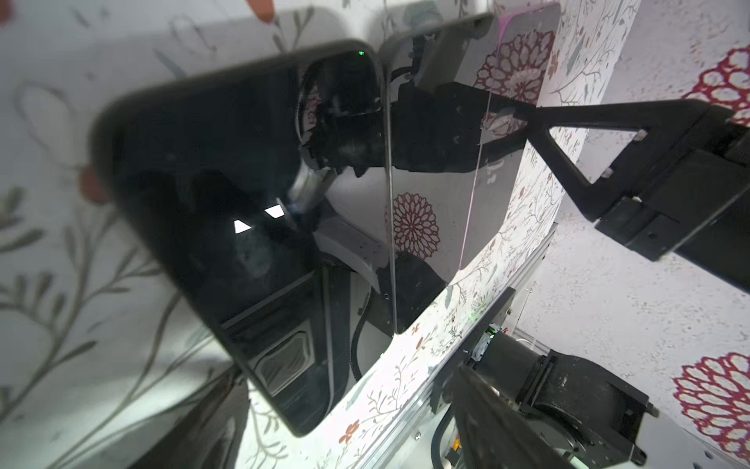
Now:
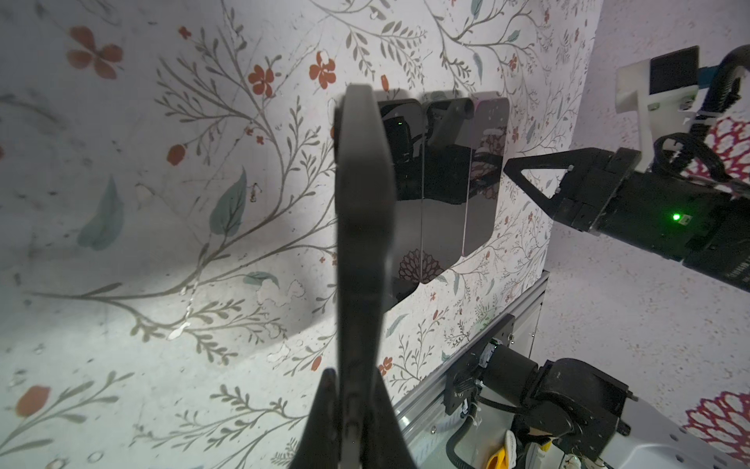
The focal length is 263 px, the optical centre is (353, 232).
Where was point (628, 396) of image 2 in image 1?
[647, 411]
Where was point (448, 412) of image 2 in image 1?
[434, 412]
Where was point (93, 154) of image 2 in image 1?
out of view
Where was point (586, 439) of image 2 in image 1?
[590, 455]
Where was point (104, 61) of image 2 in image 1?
out of view
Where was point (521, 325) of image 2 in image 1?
[519, 291]
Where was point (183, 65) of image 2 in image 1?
out of view
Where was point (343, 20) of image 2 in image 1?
out of view
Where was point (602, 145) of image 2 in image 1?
[658, 62]
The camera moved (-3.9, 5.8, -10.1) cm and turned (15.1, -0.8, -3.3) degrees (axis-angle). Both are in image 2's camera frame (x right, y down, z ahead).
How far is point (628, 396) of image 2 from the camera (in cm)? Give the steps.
In image 1: (647, 411)
Lens distortion: small, but non-square pixels can throw off triangulation
Depth ≈ 29.2 cm
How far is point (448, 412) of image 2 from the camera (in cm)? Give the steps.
In image 1: (434, 412)
Lens distortion: small, but non-square pixels can throw off triangulation
Depth ≈ 35.1 cm
